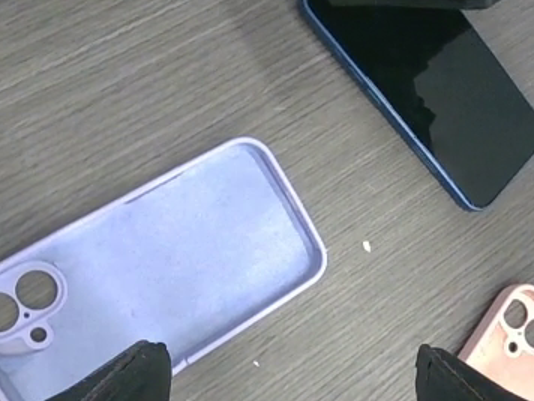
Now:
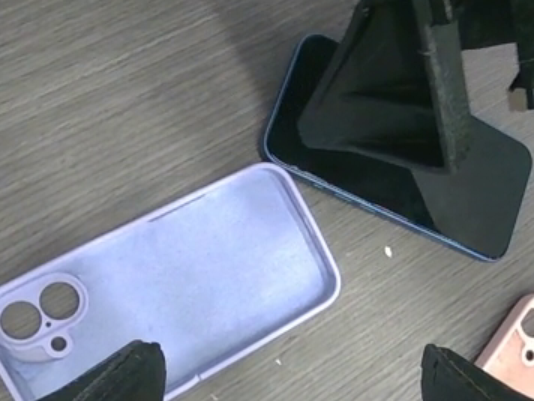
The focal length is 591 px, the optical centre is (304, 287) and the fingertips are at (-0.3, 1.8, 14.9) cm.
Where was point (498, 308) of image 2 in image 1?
[480, 300]
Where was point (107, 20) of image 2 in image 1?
[64, 10]
